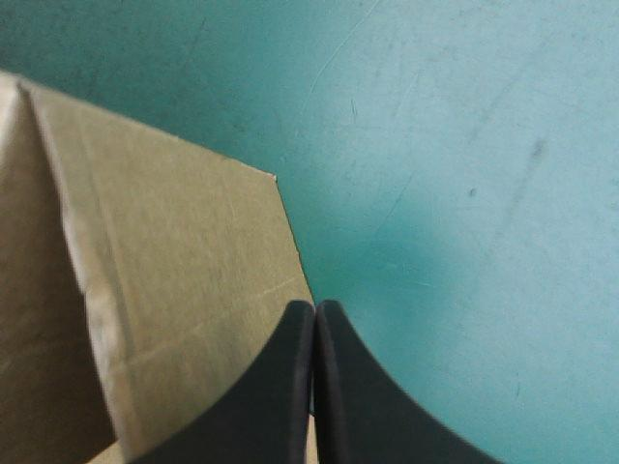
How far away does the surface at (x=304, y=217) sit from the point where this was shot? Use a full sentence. The distance between the lens and the surface at (x=304, y=217) is 26.3 cm.
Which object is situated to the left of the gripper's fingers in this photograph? A brown cardboard box is to the left of the gripper's fingers.
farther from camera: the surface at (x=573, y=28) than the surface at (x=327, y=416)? Yes
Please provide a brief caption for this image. Cardboard box on a teal surface
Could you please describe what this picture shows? The picture shows part of a brown cardboard box on a scuffed teal surface, with dark gripper fingers extending from the bottom edge.
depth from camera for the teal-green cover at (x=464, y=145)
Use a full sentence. Along the camera's viewing axis, the teal-green cover at (x=464, y=145) is 24.8 cm out.
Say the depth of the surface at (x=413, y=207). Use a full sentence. Looking through the camera, the surface at (x=413, y=207) is about 25.3 cm away.
